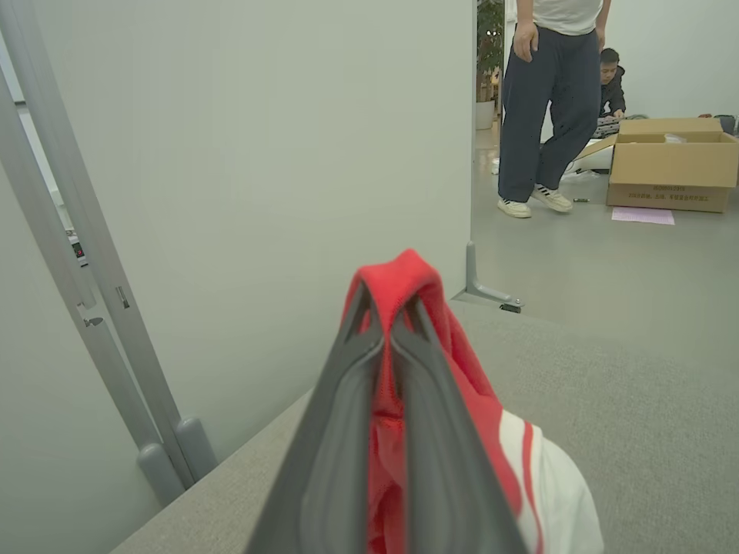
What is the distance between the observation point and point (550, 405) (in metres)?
0.451

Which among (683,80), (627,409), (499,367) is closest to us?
(627,409)

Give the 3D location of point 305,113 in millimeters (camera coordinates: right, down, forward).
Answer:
(-118, -307, 689)

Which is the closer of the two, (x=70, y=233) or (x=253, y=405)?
(x=70, y=233)

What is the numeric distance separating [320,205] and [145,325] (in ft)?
1.263

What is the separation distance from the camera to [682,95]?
270.6cm

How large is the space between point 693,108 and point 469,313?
11.056 ft

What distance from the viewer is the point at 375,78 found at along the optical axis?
0.803 metres

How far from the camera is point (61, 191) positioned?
0.441m

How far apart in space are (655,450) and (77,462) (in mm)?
728

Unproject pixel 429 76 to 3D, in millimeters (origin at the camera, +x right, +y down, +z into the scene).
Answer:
(155, -520, 948)

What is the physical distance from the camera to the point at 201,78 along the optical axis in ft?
1.752

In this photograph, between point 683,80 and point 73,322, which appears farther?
point 683,80

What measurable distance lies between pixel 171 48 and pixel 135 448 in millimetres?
599

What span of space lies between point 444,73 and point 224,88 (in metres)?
0.666

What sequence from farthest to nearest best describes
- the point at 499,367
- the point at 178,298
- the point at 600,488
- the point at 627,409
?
1. the point at 178,298
2. the point at 499,367
3. the point at 627,409
4. the point at 600,488

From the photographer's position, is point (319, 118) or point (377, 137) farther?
point (377, 137)

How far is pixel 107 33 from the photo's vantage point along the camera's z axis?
43.5cm

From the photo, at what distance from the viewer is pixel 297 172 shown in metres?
0.705

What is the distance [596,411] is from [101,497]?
27.66 inches

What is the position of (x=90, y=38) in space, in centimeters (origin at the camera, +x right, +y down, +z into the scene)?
(-33.6, -28.9, 42.5)

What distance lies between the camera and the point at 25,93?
394mm

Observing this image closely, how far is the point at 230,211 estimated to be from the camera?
24.30 inches
